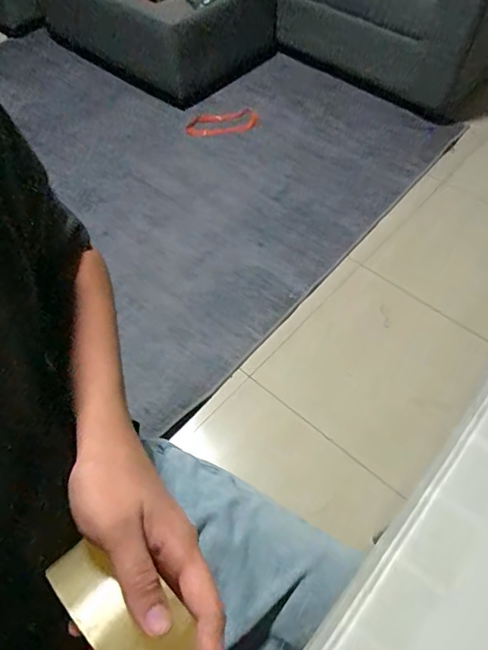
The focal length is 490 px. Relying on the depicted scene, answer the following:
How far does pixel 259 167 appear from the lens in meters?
1.62

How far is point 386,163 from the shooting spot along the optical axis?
1.70 m

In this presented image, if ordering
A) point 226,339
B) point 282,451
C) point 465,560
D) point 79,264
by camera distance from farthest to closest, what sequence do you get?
1. point 226,339
2. point 282,451
3. point 79,264
4. point 465,560

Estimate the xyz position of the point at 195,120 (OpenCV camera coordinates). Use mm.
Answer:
(-176, -735, 1755)

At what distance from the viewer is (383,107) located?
1795mm

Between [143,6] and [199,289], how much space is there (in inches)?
44.19

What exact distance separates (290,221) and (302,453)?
0.72 m

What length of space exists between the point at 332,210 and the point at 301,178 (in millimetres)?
169

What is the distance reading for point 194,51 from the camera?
5.851ft

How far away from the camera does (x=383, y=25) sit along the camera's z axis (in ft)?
5.60

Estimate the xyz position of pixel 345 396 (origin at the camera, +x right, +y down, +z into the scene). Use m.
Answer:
(0.253, 0.178, 1.211)

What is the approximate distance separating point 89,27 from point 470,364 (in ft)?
6.02

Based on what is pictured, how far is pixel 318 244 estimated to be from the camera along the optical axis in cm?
146.3

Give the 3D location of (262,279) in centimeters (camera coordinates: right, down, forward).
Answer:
(5.3, -12.9, 139.7)

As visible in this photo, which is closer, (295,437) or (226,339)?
(295,437)

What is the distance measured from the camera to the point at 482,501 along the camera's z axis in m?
0.35

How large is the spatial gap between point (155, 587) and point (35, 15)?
7.716 feet

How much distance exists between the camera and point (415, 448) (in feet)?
3.64

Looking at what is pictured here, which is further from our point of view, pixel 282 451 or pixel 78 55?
pixel 78 55

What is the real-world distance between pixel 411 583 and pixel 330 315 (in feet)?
3.45

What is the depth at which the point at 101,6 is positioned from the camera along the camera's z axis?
1806 mm

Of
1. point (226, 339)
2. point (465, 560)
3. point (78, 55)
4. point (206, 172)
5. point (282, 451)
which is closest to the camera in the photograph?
point (465, 560)

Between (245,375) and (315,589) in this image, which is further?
(245,375)
